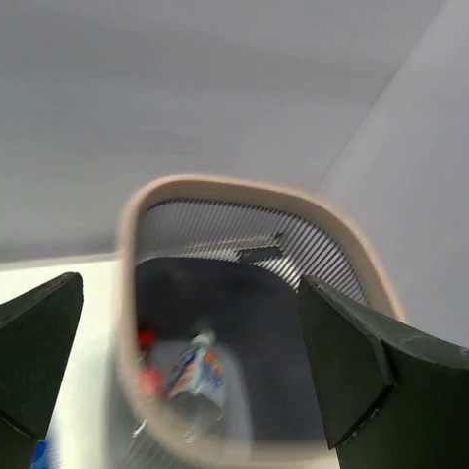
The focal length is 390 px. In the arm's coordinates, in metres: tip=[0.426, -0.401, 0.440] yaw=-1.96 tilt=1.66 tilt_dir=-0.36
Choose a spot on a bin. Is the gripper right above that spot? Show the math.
Bin: pixel (216, 250)
Going straight down, the gripper lands at: (132, 394)
Error right in the image ≈ 0.086 m
Error up in the image ≈ 0.212 m
Image right, in the arm's axes = (cos(yaw), sin(yaw)) = (cos(-1.96), sin(-1.96)) = (-0.379, -0.925)
Image up, in the arm's axes = (-sin(yaw), cos(yaw)) = (0.925, -0.379)
Move = error right * image right + error up * image up = 0.086 * (-0.379, -0.925) + 0.212 * (0.925, -0.379) = (0.164, -0.160) m
Goal = tip + move = (0.426, -0.401) + (0.164, -0.160) = (0.590, -0.561) m
Length of the move = sqrt(0.164^2 + (-0.160)^2) = 0.229 m
Lined up (within 0.02 m)? 0.229 >= 0.02, so no
